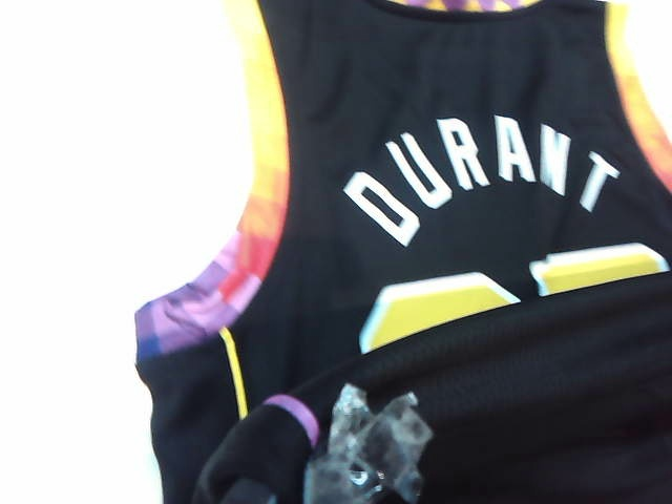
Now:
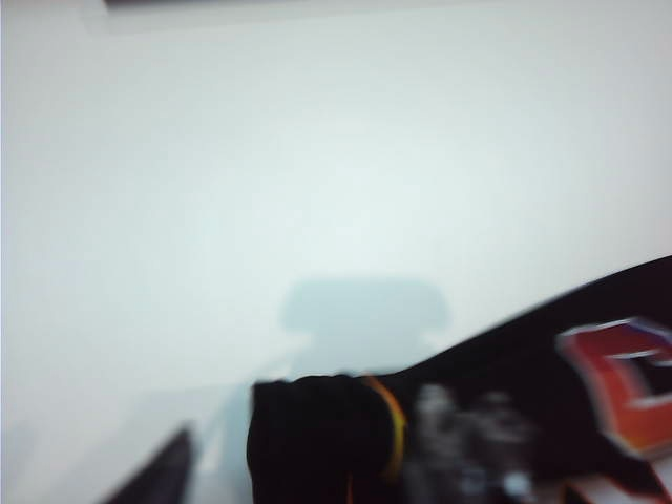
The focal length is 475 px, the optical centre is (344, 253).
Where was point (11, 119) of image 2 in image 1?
out of view
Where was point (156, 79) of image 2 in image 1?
out of view
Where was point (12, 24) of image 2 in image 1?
out of view
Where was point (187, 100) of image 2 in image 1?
out of view
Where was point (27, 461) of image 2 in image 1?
out of view
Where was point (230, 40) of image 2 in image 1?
out of view
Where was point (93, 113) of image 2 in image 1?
out of view
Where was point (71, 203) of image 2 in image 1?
out of view
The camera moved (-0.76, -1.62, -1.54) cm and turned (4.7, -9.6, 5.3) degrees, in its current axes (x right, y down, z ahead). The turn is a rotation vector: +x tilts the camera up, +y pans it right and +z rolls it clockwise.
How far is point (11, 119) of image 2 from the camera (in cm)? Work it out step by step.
Same point in image 1: out of view, so can't triangulate
Estimated depth: about 27.0 cm
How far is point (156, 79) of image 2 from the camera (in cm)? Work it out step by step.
Same point in image 1: out of view, so can't triangulate
Estimated depth: about 29.0 cm
